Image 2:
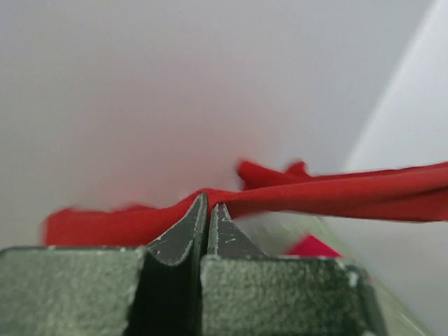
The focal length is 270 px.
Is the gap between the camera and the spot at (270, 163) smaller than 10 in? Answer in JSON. {"estimate": false}
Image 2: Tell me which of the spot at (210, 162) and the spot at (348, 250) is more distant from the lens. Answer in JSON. {"estimate": "spot at (348, 250)"}
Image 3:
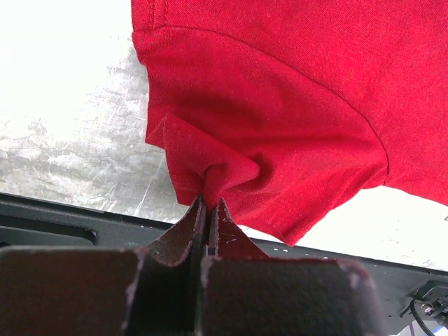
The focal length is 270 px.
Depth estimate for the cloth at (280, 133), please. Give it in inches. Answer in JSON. {"estimate_in": 7.1}
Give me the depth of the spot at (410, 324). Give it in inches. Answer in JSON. {"estimate_in": 16.3}
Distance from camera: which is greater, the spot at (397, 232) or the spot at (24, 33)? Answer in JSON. {"estimate": "spot at (397, 232)"}
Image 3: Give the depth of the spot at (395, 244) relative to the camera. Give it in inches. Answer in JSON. {"estimate_in": 11.7}
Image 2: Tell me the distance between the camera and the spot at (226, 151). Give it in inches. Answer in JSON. {"estimate_in": 26.0}
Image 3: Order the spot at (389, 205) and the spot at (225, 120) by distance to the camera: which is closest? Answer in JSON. {"estimate": "spot at (225, 120)"}
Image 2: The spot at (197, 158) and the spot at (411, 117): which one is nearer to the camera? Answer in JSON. {"estimate": "spot at (197, 158)"}
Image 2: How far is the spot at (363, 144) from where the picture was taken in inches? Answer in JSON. {"estimate_in": 35.2}
